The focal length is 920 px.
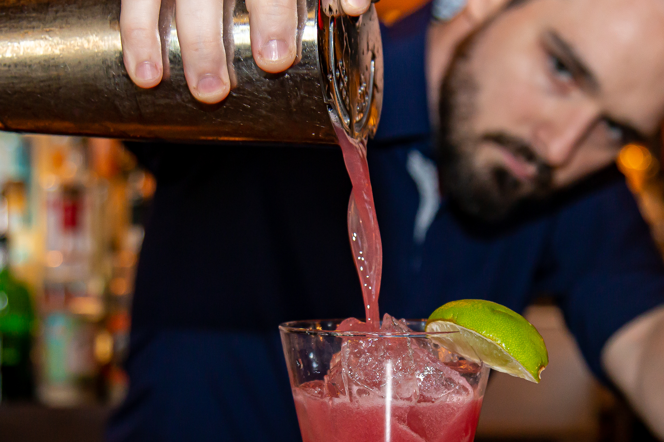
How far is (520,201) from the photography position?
163 cm

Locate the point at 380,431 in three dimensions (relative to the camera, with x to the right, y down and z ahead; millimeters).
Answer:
(42, 181, 781)

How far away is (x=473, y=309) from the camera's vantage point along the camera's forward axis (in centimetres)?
78

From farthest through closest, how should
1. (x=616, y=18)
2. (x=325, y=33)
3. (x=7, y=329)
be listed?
1. (x=7, y=329)
2. (x=616, y=18)
3. (x=325, y=33)

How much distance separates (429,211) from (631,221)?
0.42 metres

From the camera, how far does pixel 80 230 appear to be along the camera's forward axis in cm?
247

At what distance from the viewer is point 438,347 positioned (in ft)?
2.55

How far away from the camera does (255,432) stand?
171 cm

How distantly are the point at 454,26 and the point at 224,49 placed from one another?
107cm

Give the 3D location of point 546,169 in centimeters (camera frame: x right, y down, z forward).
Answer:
(38, -9, 160)

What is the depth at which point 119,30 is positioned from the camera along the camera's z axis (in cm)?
86

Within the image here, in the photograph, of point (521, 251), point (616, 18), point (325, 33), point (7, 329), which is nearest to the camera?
point (325, 33)

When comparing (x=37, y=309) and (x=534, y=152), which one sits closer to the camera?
(x=534, y=152)

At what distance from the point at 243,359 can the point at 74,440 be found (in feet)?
2.22

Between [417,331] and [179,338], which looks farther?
[179,338]

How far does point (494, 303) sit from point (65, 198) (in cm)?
187

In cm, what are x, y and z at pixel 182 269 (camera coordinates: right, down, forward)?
(-27, 9, 169)

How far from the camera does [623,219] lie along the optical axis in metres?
1.82

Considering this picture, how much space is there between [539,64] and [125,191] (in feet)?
4.78

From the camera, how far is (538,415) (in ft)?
8.89

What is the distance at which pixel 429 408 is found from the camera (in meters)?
0.78

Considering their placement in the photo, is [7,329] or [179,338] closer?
[179,338]

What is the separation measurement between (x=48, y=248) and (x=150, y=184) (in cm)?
34
